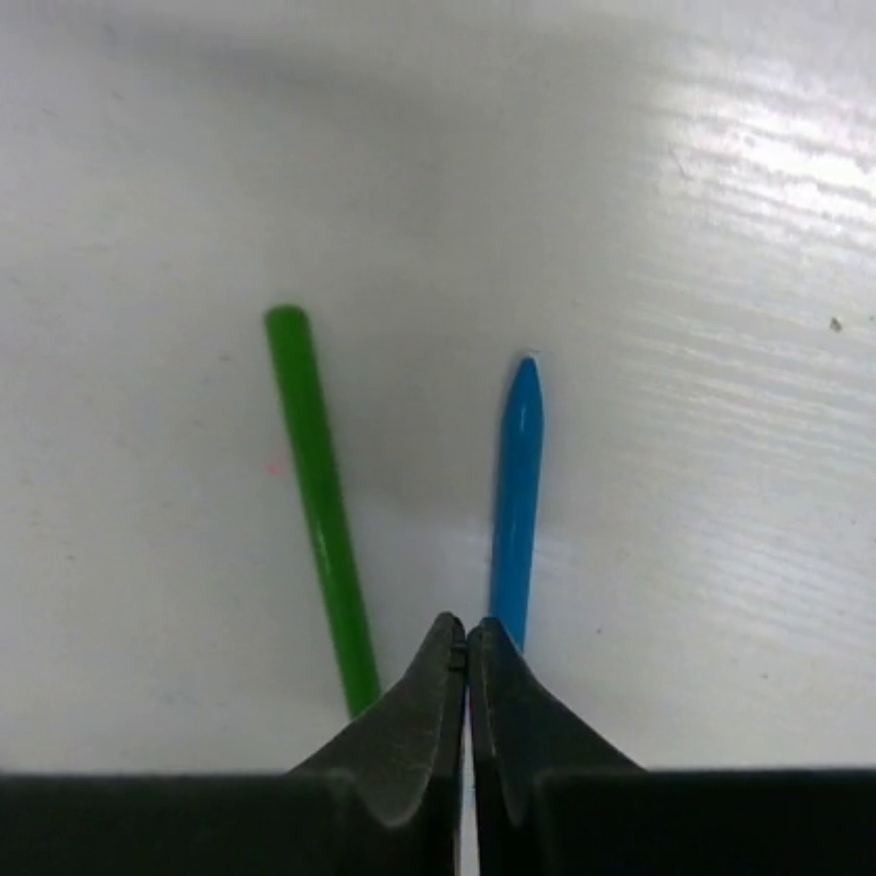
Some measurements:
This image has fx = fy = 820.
Question: Please find the distance between the green pen at (284, 322) and the gripper's fingertips.
(A) 1.6cm (B) 14.4cm (C) 3.3cm (D) 6.9cm
Answer: D

Question: Give me the fingertip distance to the dark blue pen at (524, 422).
(A) 8.4cm (B) 4.3cm
Answer: B

